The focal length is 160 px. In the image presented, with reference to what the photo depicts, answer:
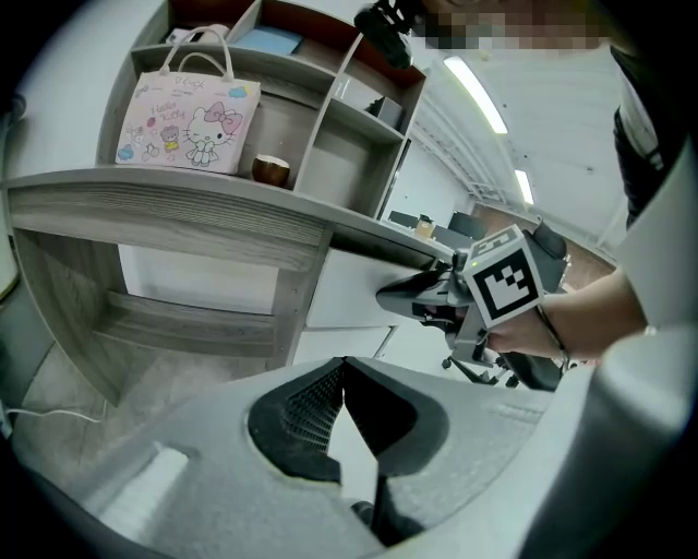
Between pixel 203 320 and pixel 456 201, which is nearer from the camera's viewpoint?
pixel 203 320

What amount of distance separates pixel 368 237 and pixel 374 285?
0.237ft

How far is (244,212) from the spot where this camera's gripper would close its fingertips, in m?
0.16

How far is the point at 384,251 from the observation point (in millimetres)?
235

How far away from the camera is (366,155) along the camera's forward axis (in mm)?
503

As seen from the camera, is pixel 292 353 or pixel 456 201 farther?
pixel 456 201

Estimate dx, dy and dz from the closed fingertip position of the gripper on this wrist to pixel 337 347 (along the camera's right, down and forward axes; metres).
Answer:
(-0.029, 0.082, 0.180)

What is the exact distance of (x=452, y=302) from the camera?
0.505 feet

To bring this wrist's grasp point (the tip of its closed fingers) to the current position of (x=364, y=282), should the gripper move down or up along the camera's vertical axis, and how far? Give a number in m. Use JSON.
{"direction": "up", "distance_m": 0.042}

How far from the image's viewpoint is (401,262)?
261 millimetres

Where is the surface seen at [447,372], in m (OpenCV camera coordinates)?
(0.806, 0.802, 1.112)

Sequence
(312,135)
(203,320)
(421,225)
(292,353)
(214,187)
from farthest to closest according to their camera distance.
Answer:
(421,225) → (203,320) → (312,135) → (292,353) → (214,187)

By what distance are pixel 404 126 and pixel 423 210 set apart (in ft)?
12.63

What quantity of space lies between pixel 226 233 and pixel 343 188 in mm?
480

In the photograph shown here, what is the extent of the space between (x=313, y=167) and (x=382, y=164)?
0.752ft

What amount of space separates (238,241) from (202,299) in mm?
538

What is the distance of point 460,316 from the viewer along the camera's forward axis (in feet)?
0.55

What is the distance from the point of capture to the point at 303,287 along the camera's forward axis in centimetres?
22.4

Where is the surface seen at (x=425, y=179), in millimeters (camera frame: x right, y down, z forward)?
(1795, -2210, 3335)

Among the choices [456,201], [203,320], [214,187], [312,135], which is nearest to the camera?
[214,187]

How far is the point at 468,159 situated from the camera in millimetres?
2677

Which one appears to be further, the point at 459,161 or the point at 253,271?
the point at 459,161

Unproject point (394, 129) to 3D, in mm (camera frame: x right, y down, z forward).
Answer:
(146, -467, 420)

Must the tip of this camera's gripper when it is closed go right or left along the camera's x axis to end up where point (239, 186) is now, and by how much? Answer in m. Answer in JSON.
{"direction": "left", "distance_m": 0.088}

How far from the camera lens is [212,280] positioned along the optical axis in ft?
1.55

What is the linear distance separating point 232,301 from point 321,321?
0.47 metres

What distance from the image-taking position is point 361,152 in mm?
493
